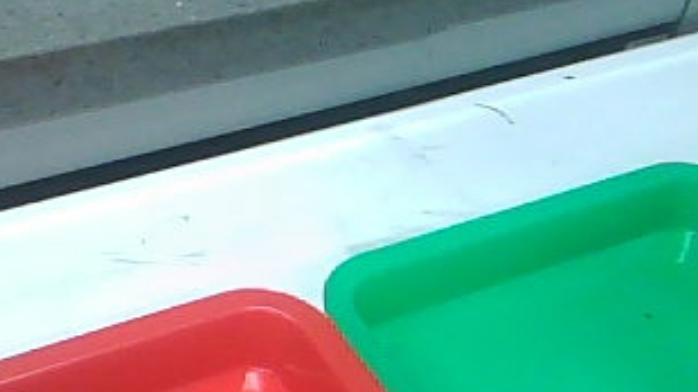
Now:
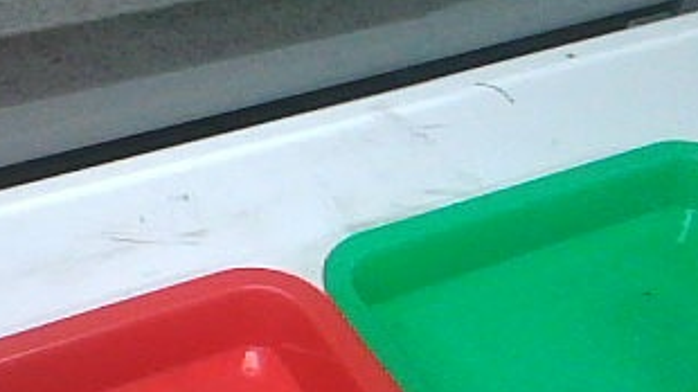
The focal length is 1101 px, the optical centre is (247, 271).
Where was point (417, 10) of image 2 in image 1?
[417, 32]
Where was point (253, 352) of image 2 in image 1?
[254, 373]
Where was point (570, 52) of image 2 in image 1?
[569, 74]
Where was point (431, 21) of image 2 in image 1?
[430, 43]
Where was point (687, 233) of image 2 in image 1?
[687, 254]
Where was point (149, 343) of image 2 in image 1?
[150, 364]
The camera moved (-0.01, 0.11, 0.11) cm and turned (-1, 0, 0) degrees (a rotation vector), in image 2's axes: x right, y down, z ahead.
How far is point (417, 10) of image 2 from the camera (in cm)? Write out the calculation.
In image 1: (417, 32)
Lens distortion: small
With the camera's turn undone = (417, 32) rotated by (1, 0, 0) degrees = (418, 12)
Disparity in y = 12 − 10 = 2 px, too small to triangulate
Estimated depth ≈ 62.5 cm
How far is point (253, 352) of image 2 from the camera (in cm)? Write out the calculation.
In image 1: (254, 373)
Lens distortion: small
With the camera's turn undone = (254, 373) rotated by (1, 0, 0) degrees = (254, 354)
Disparity in y = 354 − 352 = 2 px, too small to triangulate
Estimated depth ≈ 50.0 cm
